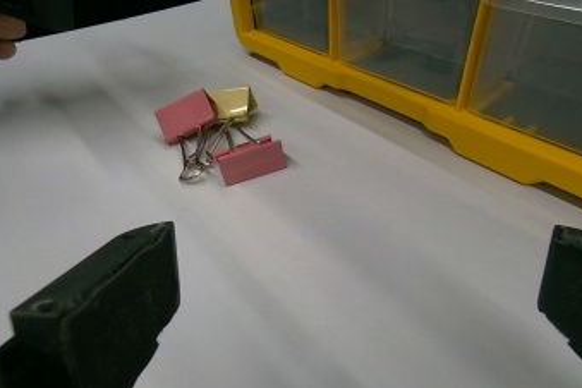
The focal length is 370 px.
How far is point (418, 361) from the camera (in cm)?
15.2
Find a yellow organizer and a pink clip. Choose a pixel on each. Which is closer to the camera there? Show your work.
Yellow organizer: pixel (545, 81), depth ≈ 20.2 cm
Pink clip: pixel (186, 115), depth ≈ 27.1 cm
Depths: 20.2 < 27.1
Answer: yellow organizer
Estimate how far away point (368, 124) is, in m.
0.29
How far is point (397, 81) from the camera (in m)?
0.28
